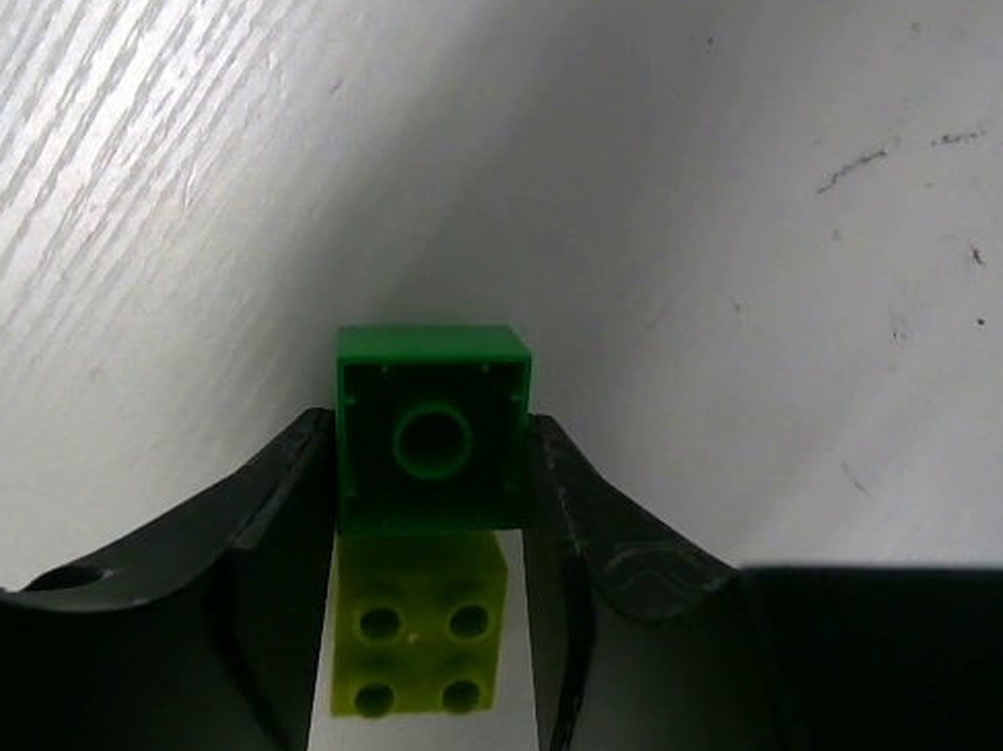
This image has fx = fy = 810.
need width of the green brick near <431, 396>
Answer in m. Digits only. 0.031
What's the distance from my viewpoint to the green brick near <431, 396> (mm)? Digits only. 135
